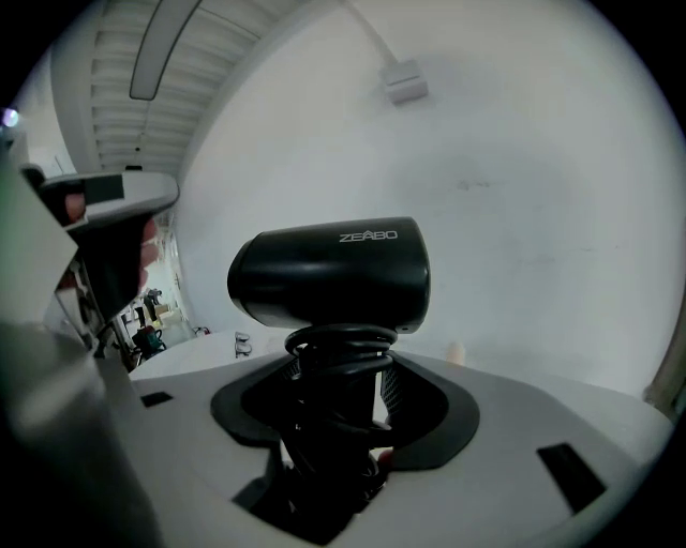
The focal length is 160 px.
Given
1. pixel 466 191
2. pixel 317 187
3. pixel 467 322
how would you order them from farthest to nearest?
pixel 317 187 → pixel 467 322 → pixel 466 191

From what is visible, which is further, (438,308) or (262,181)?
(262,181)

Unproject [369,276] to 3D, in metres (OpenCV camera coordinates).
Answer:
(0.013, 0.002, 0.081)

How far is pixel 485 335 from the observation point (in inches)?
10.50

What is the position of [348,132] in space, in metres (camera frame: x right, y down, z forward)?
(0.012, -0.338, 0.317)

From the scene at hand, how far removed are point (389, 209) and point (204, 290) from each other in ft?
5.40

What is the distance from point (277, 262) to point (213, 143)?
4.223 feet

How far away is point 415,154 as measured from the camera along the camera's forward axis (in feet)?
0.87

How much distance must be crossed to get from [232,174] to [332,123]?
0.58m

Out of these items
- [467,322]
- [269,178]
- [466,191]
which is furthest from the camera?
[269,178]

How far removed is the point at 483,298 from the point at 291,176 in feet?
1.89

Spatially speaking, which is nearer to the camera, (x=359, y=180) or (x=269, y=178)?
(x=359, y=180)

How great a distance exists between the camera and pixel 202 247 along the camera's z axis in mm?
1005

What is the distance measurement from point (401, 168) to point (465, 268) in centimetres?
23.5

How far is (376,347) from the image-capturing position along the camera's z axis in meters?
0.09

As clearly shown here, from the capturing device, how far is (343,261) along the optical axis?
8.3cm

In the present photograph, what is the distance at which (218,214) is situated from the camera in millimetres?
743

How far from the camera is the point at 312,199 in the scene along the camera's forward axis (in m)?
0.41

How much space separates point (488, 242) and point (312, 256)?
12.75 inches

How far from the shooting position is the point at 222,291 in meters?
0.90

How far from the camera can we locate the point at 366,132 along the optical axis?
299mm

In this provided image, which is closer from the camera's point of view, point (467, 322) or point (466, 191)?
point (466, 191)

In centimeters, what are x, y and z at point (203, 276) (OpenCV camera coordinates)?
(-120.0, 3.6, 112.7)
